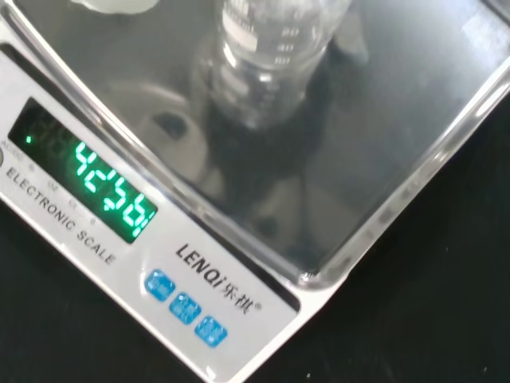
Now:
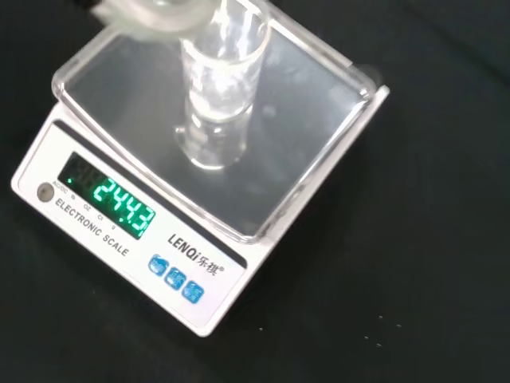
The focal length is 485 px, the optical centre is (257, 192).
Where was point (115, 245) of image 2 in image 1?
[96, 247]
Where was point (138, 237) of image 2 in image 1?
[131, 239]
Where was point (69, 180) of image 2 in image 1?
[28, 139]
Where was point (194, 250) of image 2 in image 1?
[216, 273]
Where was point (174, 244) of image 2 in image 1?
[186, 259]
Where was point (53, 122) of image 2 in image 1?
[0, 46]
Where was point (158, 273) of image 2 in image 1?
[159, 296]
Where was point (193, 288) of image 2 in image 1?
[211, 326]
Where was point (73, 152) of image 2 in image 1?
[31, 99]
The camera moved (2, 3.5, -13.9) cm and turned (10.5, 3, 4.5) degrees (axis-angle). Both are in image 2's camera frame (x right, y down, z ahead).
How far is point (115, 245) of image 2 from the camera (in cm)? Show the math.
Same point in image 1: (96, 247)
Lens distortion: small
Without the rotation = (96, 247) rotated by (-10.5, -3, -4.5) degrees = (69, 357)
Parallax in y = 357 - 245 = 112 px
Pixels from centre = 357 - 192 = 165 px
Depth = (focal length * move down - pixels from centre * move ahead) / parallax = (485 * 3.5 - 165 * (-13.9)) / 112 = (1697.5 - (-2293.5)) / 112 = 3991 / 112 = 35.6 cm
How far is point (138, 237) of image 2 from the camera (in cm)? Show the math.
Same point in image 1: (131, 239)
Lens distortion: small
Without the rotation = (131, 239) rotated by (-10.5, -3, -4.5) degrees = (106, 344)
Parallax in y = 344 - 237 = 107 px
Pixels from centre = 344 - 192 = 152 px
Depth = (focal length * move down - pixels from centre * move ahead) / parallax = (485 * 3.5 - 152 * (-13.9)) / 107 = (1697.5 - (-2112.8)) / 107 = 3810.3 / 107 = 35.6 cm
